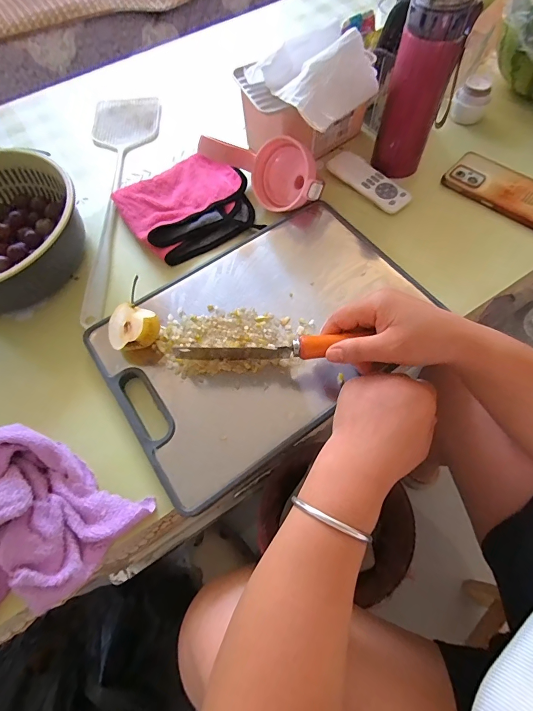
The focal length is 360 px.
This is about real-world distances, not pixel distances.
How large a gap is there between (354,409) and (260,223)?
30.7cm

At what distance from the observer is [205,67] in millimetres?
664

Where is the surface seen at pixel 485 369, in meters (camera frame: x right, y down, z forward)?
(0.185, 0.012, 0.300)

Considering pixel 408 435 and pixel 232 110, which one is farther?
pixel 232 110

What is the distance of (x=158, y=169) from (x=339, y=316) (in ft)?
1.348

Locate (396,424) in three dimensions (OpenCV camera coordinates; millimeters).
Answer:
(103, 54, 280)

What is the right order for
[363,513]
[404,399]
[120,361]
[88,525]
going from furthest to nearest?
[120,361]
[88,525]
[404,399]
[363,513]

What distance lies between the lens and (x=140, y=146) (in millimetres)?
578

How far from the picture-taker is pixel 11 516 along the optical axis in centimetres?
30.5

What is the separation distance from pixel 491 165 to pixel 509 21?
195mm

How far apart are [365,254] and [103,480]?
15.05 inches

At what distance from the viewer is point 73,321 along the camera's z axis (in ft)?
1.443

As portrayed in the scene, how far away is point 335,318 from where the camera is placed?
0.335 m

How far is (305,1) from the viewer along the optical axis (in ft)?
2.482

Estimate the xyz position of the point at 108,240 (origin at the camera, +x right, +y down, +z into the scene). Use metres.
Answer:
(-0.213, -0.155, 0.487)

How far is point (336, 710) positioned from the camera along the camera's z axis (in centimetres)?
22.9

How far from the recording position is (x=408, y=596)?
76.2 cm

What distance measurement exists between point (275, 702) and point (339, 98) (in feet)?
1.803

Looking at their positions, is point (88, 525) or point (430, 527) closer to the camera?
point (88, 525)

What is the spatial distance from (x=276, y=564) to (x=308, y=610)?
3.4 cm

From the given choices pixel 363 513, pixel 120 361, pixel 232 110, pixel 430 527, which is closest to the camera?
pixel 363 513

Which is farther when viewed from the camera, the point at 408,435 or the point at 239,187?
the point at 239,187

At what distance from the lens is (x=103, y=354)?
1.328 feet
